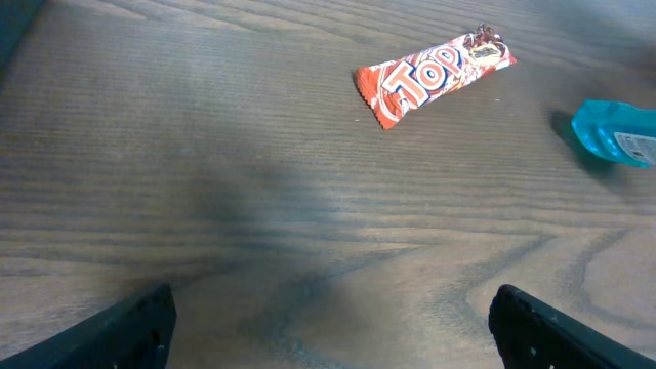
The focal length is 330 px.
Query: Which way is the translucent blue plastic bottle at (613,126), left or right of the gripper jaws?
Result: Right
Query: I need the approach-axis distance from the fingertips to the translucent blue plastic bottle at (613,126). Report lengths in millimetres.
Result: 186mm
